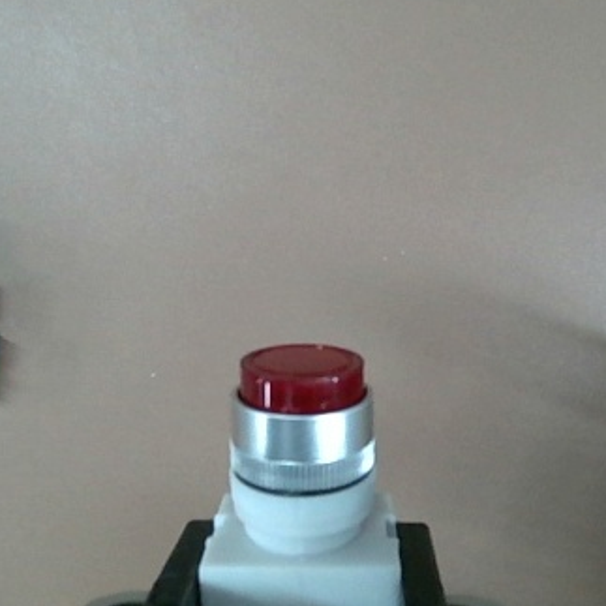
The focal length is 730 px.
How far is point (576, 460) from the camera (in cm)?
41.2
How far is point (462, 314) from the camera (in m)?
0.393
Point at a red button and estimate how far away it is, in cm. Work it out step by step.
Position in the image: (293, 379)
Edge pixels: (241, 378), (363, 378)
Size in pixels = 363 - 241 = 122 px
Real size ~ 2.3 cm
Depth = focal length * real size / size in pixels = 730 * 2.3 / 122 = 13.8 cm
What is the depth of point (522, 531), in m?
0.417
